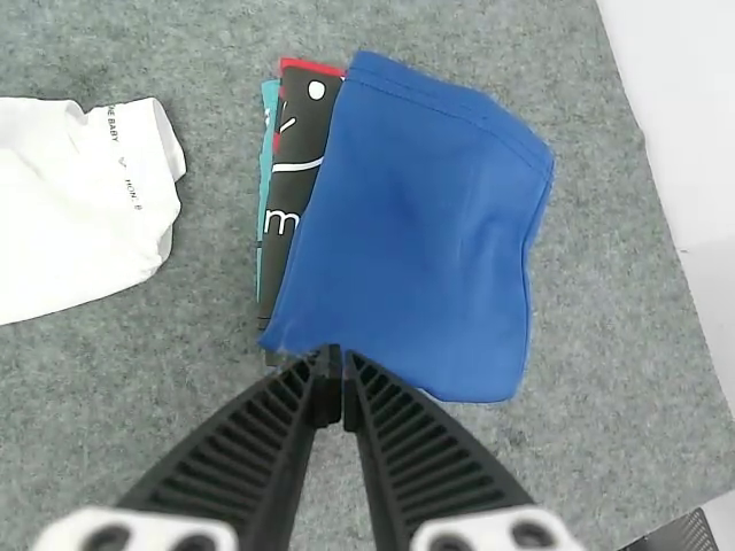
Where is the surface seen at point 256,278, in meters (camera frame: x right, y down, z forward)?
(-0.076, 0.001, 0.322)

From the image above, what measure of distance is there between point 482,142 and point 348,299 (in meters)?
0.115

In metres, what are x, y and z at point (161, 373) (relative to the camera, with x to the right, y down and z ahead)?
(-0.126, 0.057, 0.302)

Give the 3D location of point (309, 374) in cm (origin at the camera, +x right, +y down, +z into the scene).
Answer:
(-1.7, 2.4, 12.4)

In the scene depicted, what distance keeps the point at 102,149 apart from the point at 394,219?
0.567ft

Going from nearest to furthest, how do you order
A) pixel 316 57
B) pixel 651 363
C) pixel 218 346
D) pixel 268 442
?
pixel 268 442 → pixel 218 346 → pixel 316 57 → pixel 651 363

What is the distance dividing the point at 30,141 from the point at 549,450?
0.384 m

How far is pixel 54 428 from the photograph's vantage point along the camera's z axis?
28.2 centimetres

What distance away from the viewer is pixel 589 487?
0.377 meters

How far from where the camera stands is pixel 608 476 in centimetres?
38.3

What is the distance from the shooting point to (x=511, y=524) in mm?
73

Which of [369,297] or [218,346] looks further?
[218,346]

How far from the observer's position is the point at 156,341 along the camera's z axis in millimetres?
304

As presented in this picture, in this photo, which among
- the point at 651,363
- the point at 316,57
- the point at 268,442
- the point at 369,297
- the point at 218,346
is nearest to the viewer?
the point at 268,442

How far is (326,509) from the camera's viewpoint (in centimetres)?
32.0

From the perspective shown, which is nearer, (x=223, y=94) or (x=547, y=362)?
(x=223, y=94)

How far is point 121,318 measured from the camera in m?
0.300

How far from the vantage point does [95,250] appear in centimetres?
30.0

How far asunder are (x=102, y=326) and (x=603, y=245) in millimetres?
359

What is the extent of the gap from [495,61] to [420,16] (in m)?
0.068

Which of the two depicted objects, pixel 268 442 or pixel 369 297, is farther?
pixel 369 297

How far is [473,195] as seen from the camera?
0.290 m

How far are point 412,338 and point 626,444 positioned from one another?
0.747 feet
